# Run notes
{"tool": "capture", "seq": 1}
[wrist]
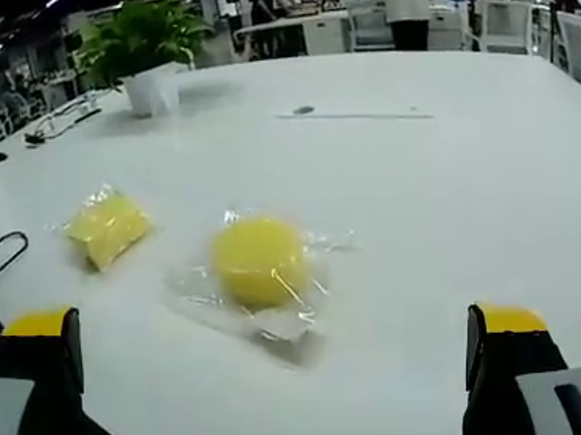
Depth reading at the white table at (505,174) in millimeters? approximately 346 mm
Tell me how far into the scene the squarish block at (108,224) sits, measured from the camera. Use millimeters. approximately 350 mm
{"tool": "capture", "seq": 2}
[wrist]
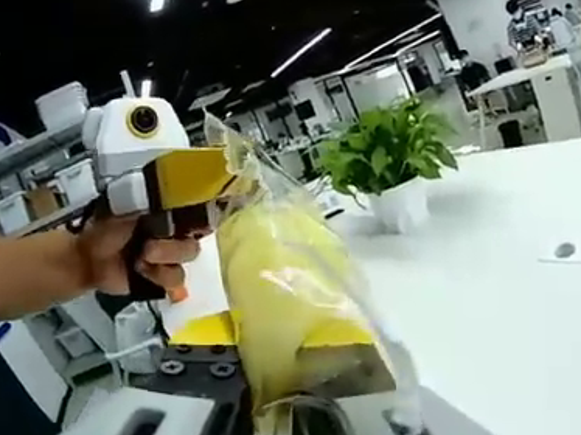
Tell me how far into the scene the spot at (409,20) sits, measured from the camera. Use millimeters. approximately 4648 mm
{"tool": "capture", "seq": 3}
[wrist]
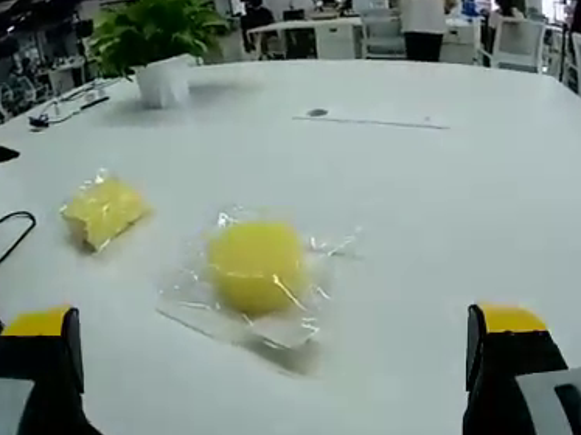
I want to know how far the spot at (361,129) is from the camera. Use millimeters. approximately 528 mm
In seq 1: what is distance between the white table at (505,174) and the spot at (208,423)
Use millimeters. approximately 407 mm
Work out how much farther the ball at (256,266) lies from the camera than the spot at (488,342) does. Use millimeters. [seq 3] approximately 171 mm
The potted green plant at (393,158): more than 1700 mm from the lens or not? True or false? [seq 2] false
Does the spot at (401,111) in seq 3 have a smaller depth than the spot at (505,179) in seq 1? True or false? false
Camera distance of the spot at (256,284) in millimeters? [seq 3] approximately 249 mm
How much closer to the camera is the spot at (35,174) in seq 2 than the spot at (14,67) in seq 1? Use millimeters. 1227 mm
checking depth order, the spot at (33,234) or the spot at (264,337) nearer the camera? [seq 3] the spot at (264,337)
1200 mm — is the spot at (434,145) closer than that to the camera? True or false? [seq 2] true
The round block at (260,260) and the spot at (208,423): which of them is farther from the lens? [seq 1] the round block at (260,260)
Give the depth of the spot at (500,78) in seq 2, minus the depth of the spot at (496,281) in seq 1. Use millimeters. 2493 mm
